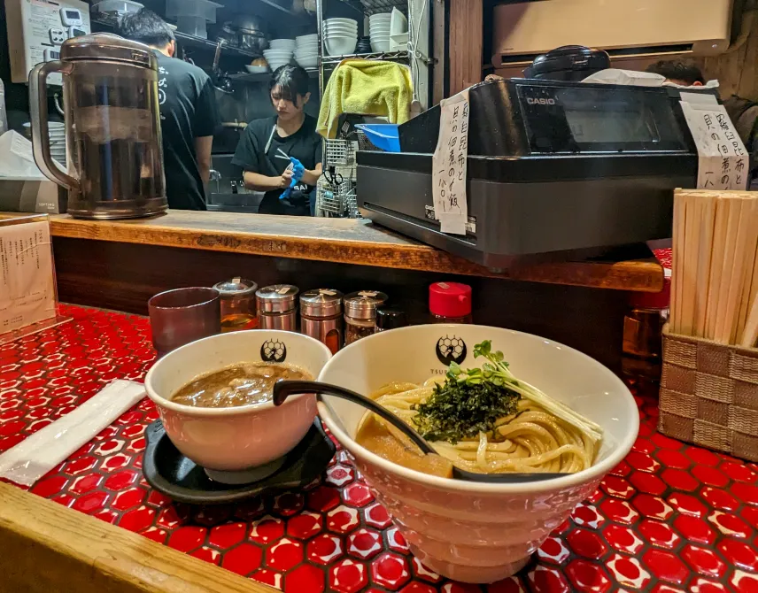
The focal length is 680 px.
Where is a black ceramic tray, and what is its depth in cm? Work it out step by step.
Pixel: (215, 492)
Edge pixels: (144, 473), (327, 464)
Size in the image = sqrt((327 - 144)^2 + (473 - 464)^2) = 183 px
True size ≈ 14.1 cm
Distance = focal length * true size / size in the image = 680 * 14.1 / 183 = 52.4 cm
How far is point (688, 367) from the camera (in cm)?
55.5
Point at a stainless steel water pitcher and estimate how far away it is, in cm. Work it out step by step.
Pixel: (104, 127)
Edge pixels: (89, 35), (118, 218)
Size in the image = sqrt((118 - 89)^2 + (218 - 35)^2) = 185 px
True size ≈ 24.5 cm
Distance = focal length * true size / size in the image = 680 * 24.5 / 185 = 90.1 cm
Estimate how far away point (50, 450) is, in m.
0.570
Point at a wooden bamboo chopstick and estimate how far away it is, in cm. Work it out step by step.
Pixel: (716, 265)
Edge pixels: (709, 338), (722, 196)
Size in the image = sqrt((722 - 709)^2 + (338 - 196)^2) = 143 px
True size ≈ 11.3 cm
Distance = focal length * true size / size in the image = 680 * 11.3 / 143 = 53.7 cm
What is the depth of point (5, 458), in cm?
55.7
